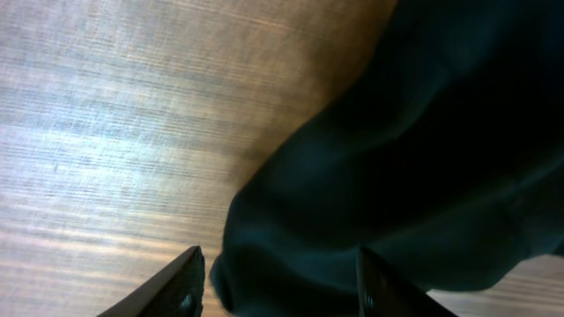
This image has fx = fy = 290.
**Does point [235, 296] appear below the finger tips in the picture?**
Yes.

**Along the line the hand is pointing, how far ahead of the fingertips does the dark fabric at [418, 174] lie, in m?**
Approximately 0.027 meters.

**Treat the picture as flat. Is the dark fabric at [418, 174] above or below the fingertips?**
Above.

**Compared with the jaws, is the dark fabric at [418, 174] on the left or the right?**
Right.

